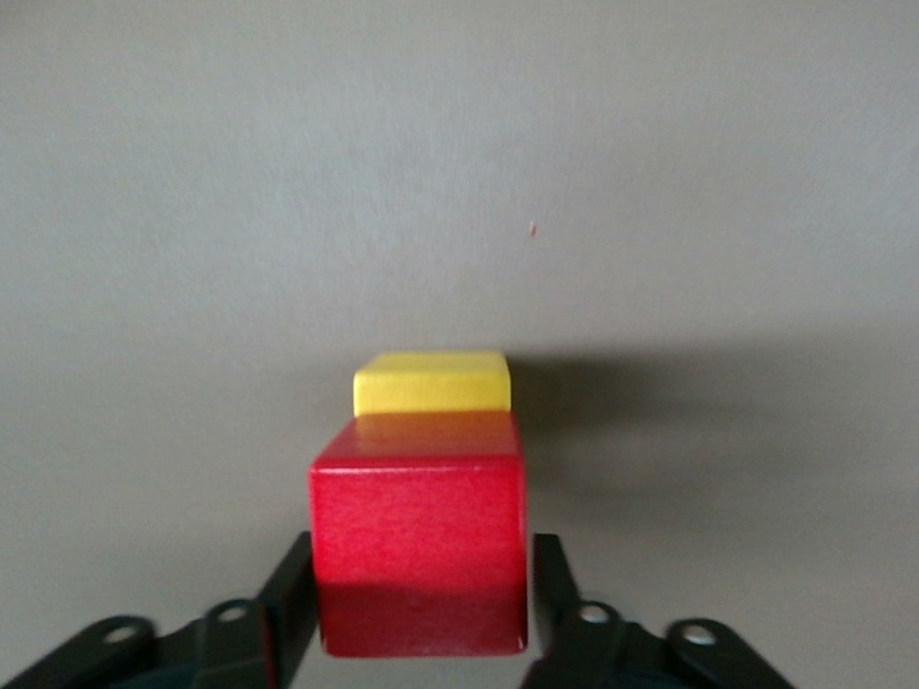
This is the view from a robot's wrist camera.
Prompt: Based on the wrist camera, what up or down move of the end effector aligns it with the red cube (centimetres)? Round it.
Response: up by 3

